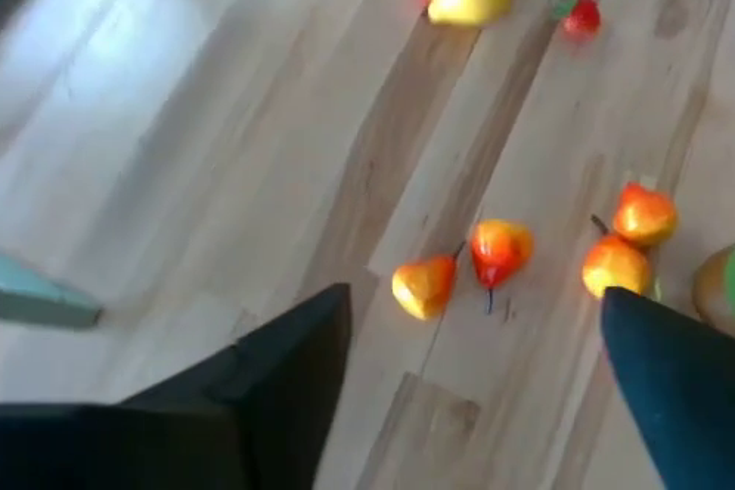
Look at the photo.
(1) For alignment with the small round orange toy fruit at pixel <616, 267>, what lateral step should the arm take? Give it in centimeters.
Solution: Close to 7.8 cm to the right.
(2) What's the approach distance from the fingertips to the small round orange toy fruit at pixel <616, 267>? Give it in centimeters.
Solution: About 11.2 cm.
